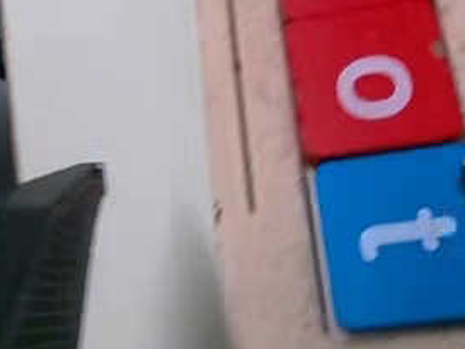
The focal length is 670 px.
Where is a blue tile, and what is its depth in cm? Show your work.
Pixel: (401, 246)
Edge pixels: (393, 153), (416, 324)
Apparent span = sqrt((416 - 393)^2 + (324 - 153)^2) = 173 px
Real span ≈ 3.0 cm
Distance from the camera = focal length * real span / apparent span = 670 * 3.0 / 173 = 11.6 cm
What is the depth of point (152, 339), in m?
0.128
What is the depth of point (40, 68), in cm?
16.0
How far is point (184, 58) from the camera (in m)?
0.149
